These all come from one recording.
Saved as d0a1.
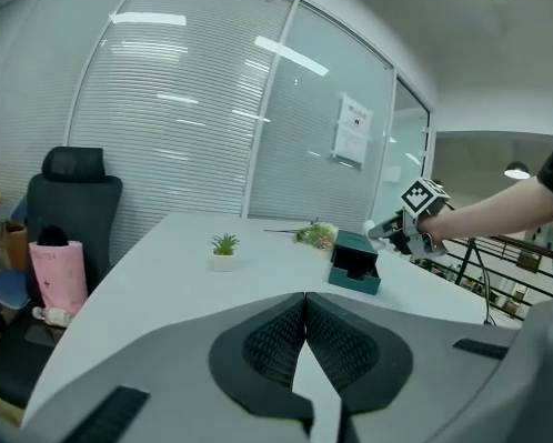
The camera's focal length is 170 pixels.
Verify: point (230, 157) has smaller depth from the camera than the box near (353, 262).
Nope
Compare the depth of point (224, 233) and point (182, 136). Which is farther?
point (182, 136)
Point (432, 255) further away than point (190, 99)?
Nope
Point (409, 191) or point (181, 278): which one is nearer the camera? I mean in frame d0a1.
point (409, 191)
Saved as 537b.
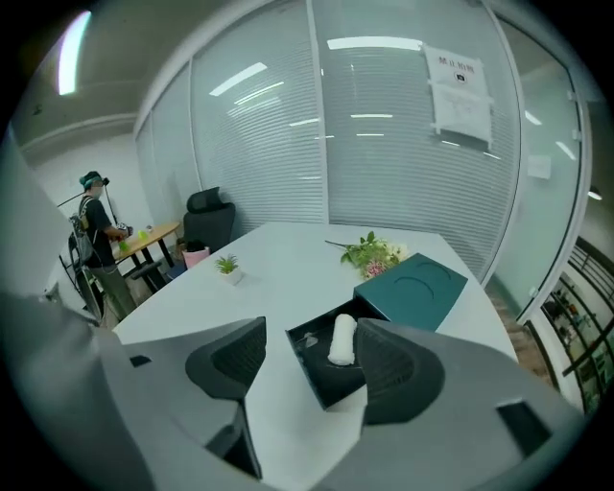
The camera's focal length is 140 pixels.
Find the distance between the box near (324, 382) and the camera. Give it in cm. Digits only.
17.1
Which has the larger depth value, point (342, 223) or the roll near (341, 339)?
point (342, 223)
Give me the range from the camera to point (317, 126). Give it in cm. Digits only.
61.3
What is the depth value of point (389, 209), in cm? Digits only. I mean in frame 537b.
69.5
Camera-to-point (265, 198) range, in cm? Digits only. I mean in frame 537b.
91.7
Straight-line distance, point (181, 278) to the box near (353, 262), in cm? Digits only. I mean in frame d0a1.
50.5
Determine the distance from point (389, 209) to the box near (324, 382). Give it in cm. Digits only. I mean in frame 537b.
77.5
